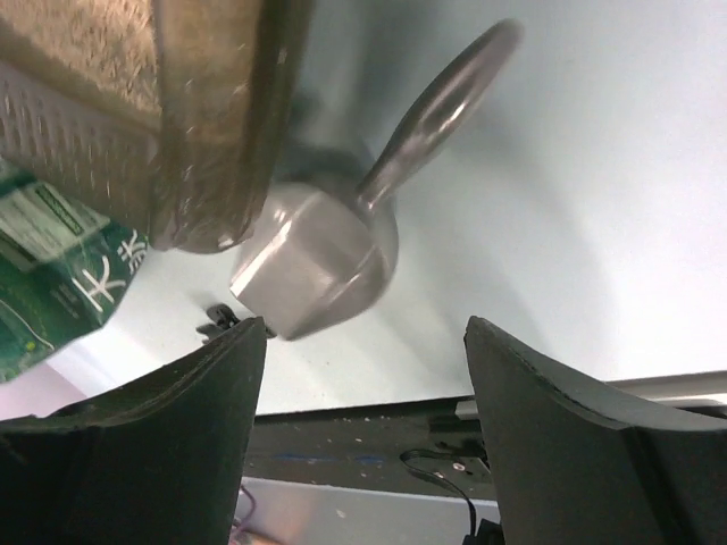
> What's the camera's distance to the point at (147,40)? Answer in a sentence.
From the lens, the point at (147,40) is about 18.5 centimeters away.
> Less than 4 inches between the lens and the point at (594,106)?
Nope
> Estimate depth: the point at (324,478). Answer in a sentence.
From the viewpoint of this photo, the point at (324,478) is 55.3 centimeters away.
